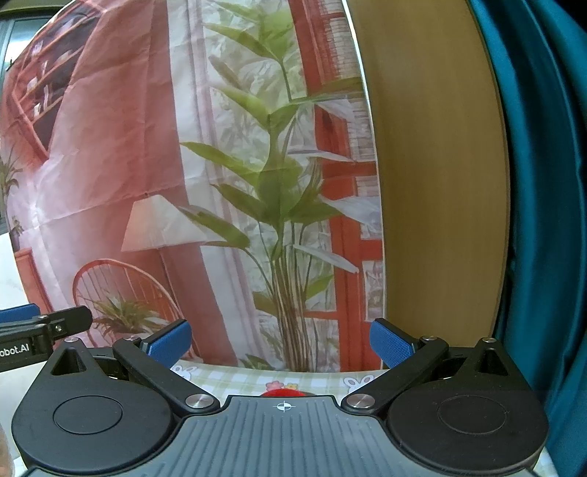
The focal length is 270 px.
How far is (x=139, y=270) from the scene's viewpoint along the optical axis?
2.066 ft

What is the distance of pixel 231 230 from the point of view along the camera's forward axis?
567 millimetres

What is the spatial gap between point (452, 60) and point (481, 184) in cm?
27.7

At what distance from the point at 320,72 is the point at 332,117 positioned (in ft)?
0.323

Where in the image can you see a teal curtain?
(543, 220)

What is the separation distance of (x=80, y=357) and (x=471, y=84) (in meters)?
0.683

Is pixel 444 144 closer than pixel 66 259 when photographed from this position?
Yes

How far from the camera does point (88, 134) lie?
0.515 metres

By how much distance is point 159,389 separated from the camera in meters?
0.060

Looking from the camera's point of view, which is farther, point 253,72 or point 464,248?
point 464,248

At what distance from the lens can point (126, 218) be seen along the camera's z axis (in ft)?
1.900

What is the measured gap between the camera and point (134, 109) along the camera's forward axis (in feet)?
1.612

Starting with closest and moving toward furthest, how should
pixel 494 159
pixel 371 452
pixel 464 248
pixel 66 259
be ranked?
pixel 371 452, pixel 494 159, pixel 464 248, pixel 66 259

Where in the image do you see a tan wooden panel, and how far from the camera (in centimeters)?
(440, 184), 48.9 centimeters

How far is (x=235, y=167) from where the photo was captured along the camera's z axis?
1.706 feet

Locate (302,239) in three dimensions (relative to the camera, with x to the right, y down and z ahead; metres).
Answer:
(0.044, -0.034, 0.553)

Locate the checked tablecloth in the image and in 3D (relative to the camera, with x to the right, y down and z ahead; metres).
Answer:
(235,378), at (-0.114, 0.306, 0.635)

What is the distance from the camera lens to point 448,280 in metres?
0.538

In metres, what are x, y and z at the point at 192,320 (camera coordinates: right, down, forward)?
(-0.232, 0.169, 0.682)
